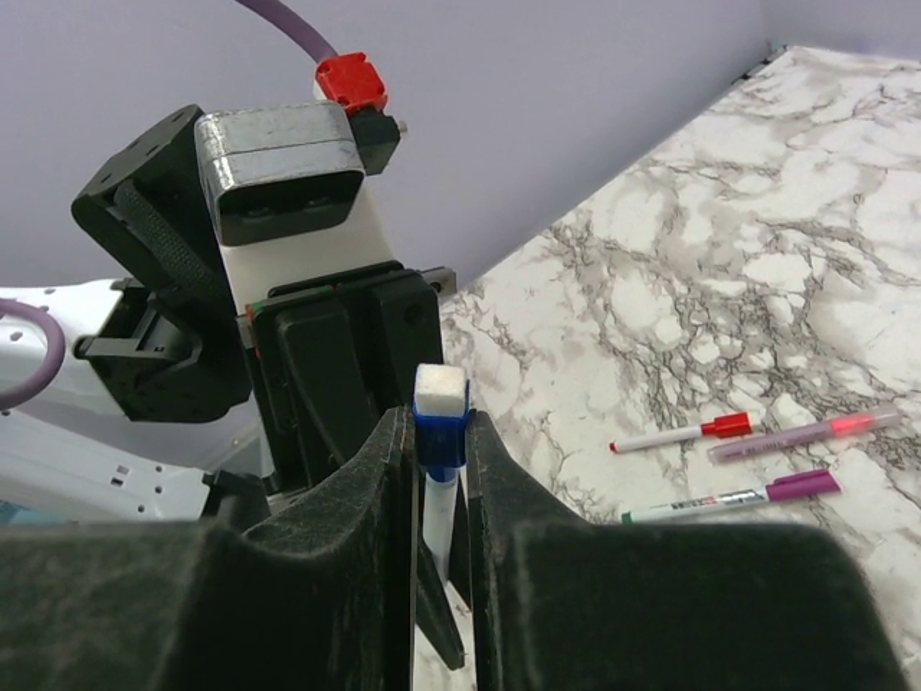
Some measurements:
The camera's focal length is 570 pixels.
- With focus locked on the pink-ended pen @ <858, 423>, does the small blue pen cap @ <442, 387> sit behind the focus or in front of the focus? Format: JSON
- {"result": "in front of the focus"}
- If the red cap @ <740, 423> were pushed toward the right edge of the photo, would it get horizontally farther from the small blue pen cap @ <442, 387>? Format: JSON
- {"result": "yes"}
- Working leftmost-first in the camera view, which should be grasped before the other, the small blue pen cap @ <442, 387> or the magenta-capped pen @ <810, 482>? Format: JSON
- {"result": "the small blue pen cap"}
